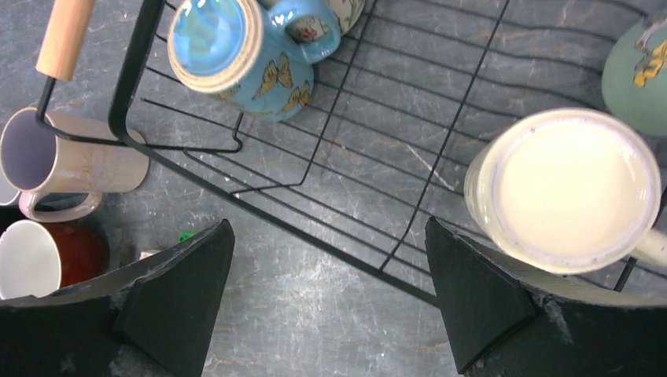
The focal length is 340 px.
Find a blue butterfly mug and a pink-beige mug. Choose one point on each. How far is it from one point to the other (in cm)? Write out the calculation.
Blue butterfly mug: at (237, 60), depth ≈ 24.3 cm
Pink-beige mug: at (65, 169), depth ≈ 33.7 cm
Offset across the image ≈ 21.1 cm
Depth offset = 33.7 − 24.3 = 9.4 cm
Straight-line distance = √(offset across the image² + depth offset²) = √(21.1² + 9.4²) = 23.1 cm
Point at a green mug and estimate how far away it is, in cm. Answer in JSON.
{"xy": [633, 76], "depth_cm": 23.8}
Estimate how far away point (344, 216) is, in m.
0.36
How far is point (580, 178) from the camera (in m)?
0.20
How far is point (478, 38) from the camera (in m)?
0.32
